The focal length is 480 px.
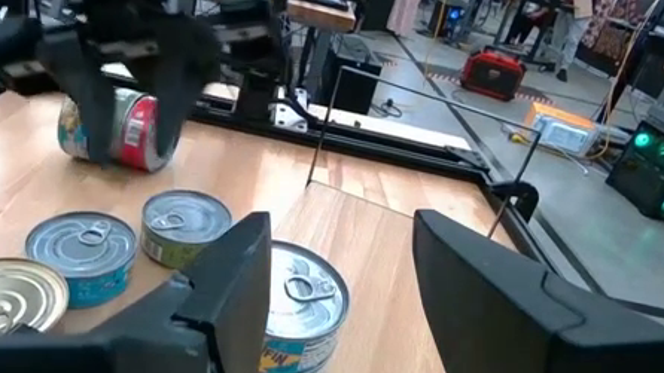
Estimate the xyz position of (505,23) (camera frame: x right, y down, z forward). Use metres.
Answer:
(1.720, -1.637, 4.890)

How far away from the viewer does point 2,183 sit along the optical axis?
0.493 m

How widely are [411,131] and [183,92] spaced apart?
750 mm

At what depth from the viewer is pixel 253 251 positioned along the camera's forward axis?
0.283 ft

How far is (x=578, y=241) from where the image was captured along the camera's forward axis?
2753mm

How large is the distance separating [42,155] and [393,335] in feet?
1.495

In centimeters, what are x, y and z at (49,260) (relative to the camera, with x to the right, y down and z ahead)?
(-21.8, 5.8, 35.9)

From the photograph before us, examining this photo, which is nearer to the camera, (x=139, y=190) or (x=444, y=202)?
(x=139, y=190)

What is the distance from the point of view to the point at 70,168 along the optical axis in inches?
21.71

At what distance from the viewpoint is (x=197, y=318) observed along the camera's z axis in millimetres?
62

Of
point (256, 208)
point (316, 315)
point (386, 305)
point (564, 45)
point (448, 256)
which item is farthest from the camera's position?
point (564, 45)

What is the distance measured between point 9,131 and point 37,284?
365mm

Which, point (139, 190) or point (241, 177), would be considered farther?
point (241, 177)

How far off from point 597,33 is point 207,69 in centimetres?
511.6

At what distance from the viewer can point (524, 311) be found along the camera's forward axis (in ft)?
0.225

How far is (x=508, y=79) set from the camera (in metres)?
4.470

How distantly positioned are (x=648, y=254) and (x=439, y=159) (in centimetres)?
255.5

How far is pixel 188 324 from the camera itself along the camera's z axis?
0.060 metres

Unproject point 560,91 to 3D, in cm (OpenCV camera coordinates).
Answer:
(211.5, -89.3, 464.7)

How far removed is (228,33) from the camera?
30.3cm

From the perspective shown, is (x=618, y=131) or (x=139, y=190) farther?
(x=618, y=131)

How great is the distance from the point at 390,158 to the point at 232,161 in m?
0.275

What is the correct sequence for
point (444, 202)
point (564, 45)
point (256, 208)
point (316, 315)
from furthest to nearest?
1. point (564, 45)
2. point (444, 202)
3. point (256, 208)
4. point (316, 315)
